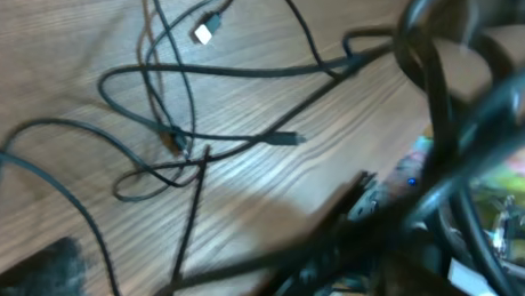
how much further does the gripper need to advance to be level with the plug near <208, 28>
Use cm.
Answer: 26.1
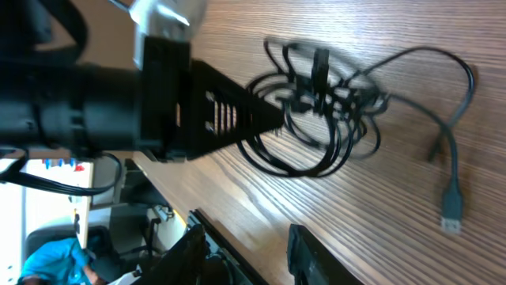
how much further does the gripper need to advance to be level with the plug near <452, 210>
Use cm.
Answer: 11.1
